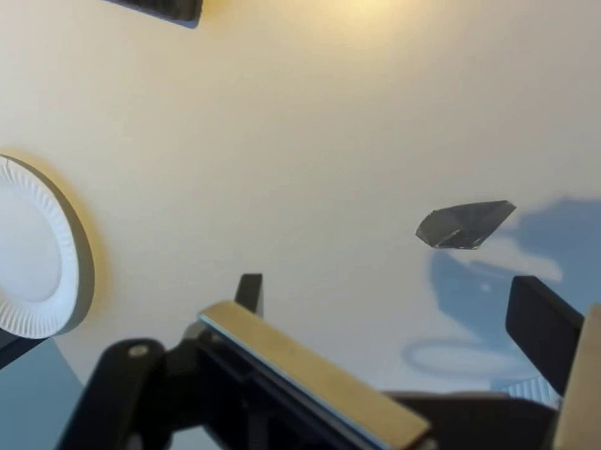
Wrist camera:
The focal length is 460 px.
The physical width of the dark scrap at (465, 225) comes out to 3.7 cm.
Along its longest axis, the dark scrap at (465, 225) measures 6.5 cm.
Along the camera's viewing axis, the dark scrap at (465, 225) is 35.4 cm out.
